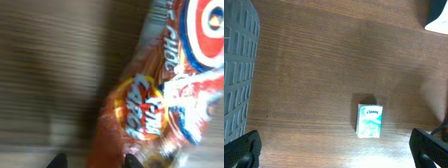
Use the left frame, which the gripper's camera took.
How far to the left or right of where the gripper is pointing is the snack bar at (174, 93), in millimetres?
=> 38 mm to the right
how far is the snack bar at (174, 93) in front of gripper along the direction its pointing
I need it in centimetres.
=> 1.9 cm
